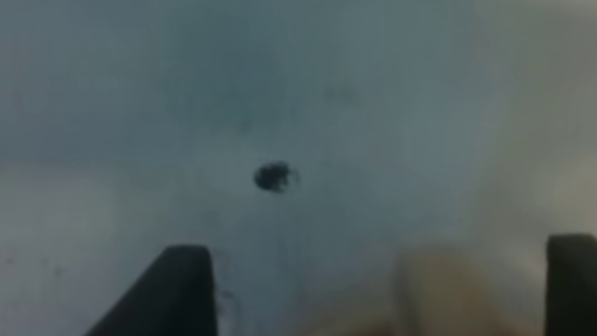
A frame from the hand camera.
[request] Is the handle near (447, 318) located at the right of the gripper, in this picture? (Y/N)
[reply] Y
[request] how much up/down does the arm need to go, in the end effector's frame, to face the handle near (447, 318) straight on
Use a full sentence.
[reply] According to the wrist camera, the handle near (447, 318) sits relative to the claw's center line at 37 millimetres down.
